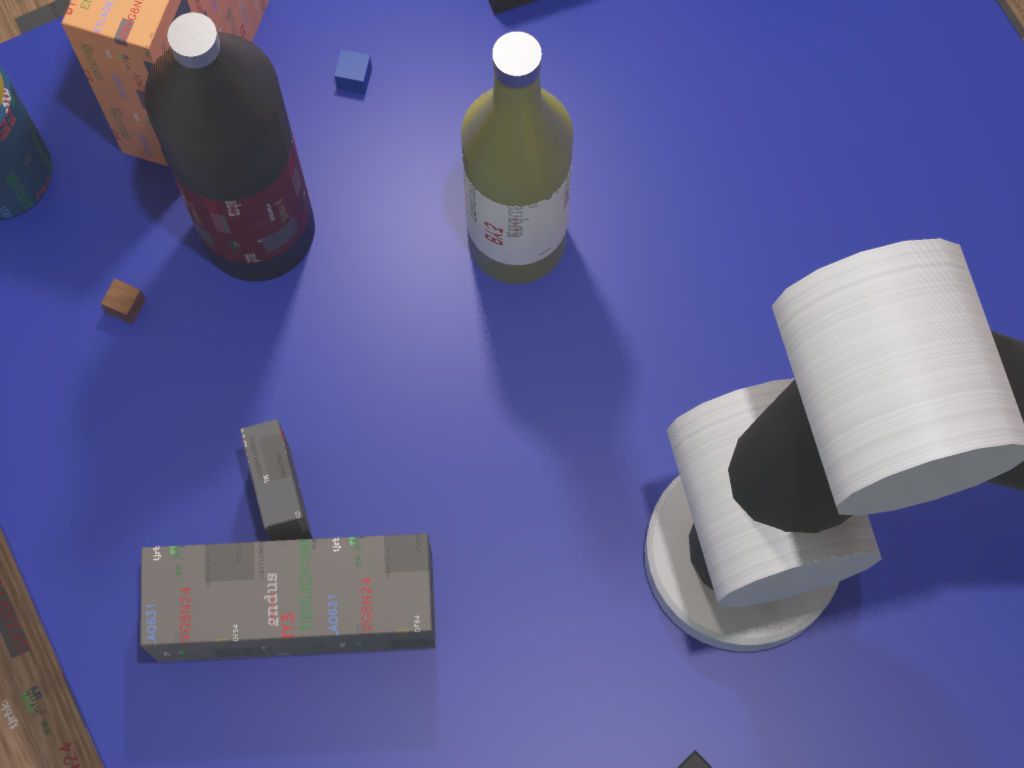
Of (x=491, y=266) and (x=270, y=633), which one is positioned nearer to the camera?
(x=270, y=633)

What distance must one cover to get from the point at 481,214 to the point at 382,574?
0.262 metres

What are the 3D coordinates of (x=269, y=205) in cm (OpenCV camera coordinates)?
(-17.0, -12.5, 132.7)

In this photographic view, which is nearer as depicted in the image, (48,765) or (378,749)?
(378,749)

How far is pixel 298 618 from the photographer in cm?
129.7

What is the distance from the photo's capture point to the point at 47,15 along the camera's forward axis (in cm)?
224.3

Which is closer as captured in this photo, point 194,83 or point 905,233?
point 194,83

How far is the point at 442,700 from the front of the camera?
53.11 inches

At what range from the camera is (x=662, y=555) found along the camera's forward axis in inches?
52.95

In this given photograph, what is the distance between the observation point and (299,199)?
137.3cm

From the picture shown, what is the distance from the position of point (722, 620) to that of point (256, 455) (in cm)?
34.7

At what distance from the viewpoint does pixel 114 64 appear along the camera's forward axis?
4.325 feet

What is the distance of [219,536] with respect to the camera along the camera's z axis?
1.386m

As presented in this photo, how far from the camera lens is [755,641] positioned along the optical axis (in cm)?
132.8

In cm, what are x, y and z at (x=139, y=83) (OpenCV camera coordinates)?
(-26.3, -21.2, 133.6)

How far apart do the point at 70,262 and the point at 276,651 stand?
0.349 m

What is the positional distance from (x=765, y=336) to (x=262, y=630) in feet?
1.436

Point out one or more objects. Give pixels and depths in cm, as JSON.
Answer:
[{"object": "box", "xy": [287, 597], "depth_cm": 130.1}, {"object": "block", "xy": [353, 72], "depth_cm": 147.4}]
